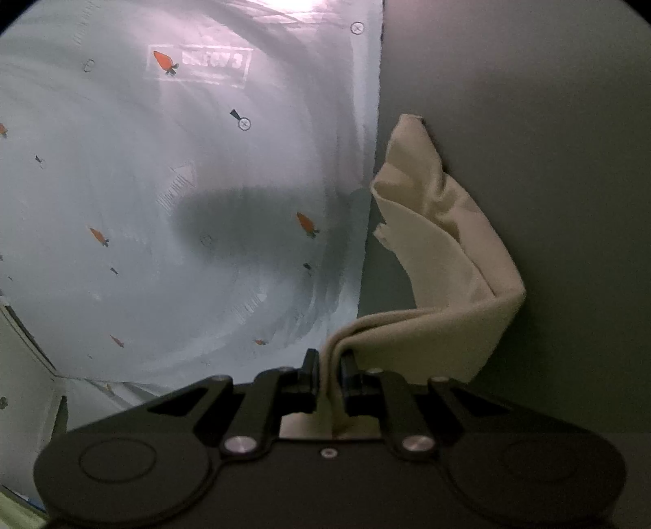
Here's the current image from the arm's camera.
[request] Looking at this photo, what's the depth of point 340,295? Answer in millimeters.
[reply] about 793 millimetres
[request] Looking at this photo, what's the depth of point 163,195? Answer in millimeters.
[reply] about 551 millimetres
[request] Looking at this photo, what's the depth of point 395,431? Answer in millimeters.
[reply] about 61 millimetres
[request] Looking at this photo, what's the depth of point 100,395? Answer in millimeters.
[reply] about 902 millimetres
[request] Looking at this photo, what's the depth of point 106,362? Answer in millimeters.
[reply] about 838 millimetres
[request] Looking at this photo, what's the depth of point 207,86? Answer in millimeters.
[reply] about 432 millimetres
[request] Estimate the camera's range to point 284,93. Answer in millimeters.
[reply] about 468 millimetres
